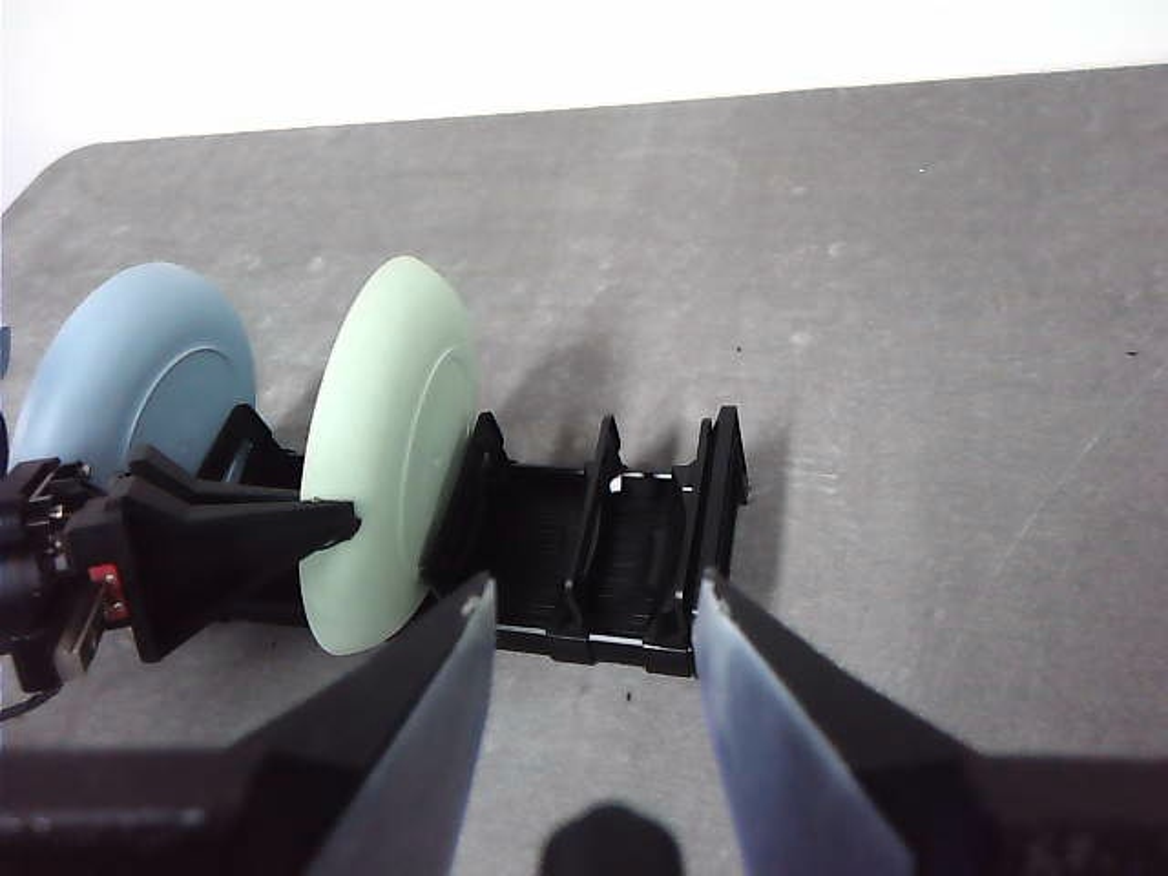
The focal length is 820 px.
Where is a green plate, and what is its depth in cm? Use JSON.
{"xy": [384, 482], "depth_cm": 33.3}
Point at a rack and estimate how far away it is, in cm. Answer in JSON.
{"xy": [619, 548], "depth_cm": 47.1}
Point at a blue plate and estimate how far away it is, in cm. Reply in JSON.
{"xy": [137, 373], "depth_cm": 40.2}
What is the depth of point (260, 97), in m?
0.834
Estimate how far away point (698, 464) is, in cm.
40.9
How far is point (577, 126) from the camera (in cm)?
74.1
